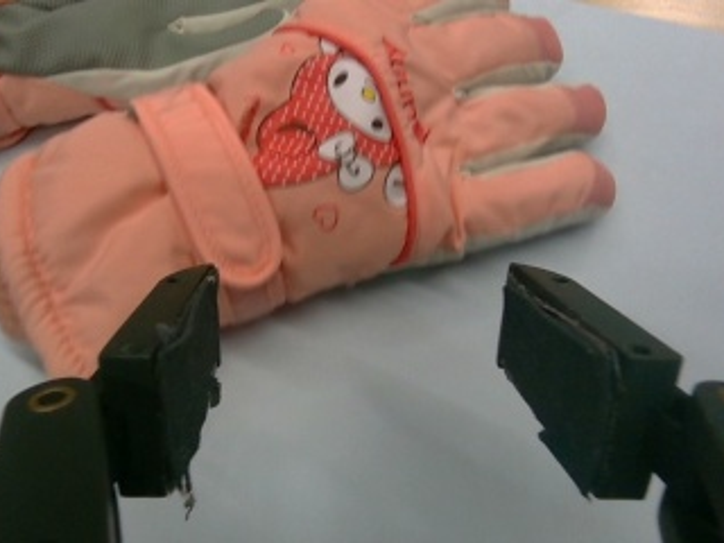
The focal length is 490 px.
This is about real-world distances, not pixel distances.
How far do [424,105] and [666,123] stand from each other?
0.370ft

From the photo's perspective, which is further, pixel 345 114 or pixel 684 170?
pixel 684 170

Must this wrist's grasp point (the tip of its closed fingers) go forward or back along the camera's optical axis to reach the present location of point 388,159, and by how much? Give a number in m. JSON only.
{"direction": "forward", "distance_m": 0.026}

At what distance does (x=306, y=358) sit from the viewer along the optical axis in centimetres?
15.3

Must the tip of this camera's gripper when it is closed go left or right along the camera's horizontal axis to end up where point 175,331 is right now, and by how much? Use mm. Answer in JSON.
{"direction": "left", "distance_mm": 27}

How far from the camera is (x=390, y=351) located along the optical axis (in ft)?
0.505

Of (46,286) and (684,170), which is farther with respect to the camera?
(684,170)

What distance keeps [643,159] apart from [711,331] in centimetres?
7.1

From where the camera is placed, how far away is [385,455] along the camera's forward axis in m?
0.138

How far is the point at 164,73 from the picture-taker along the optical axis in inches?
7.67

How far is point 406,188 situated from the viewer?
141 millimetres

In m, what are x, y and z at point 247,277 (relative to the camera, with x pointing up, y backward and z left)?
(-0.002, -0.130, 0.031)

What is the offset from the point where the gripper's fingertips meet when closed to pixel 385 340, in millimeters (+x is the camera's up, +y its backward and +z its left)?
(-15, -43, -8)

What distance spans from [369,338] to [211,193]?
0.216 ft

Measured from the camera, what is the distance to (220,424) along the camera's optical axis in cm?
14.1

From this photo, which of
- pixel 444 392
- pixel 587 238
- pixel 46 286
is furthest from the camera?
pixel 587 238

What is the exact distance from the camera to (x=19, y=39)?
18.1 cm

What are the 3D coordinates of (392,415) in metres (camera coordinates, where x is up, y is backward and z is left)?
(-0.042, -0.144, -0.008)

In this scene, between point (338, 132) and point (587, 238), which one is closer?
point (338, 132)

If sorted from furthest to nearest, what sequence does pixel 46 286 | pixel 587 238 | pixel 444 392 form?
pixel 587 238 → pixel 444 392 → pixel 46 286

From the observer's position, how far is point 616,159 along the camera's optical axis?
0.195m

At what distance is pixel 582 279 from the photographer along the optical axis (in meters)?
0.167

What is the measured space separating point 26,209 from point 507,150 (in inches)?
5.77

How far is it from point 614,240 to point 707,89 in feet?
0.306

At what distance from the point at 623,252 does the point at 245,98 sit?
0.132m

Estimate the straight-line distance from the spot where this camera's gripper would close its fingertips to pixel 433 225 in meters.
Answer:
0.045

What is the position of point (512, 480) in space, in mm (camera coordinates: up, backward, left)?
(-56, -135, -40)
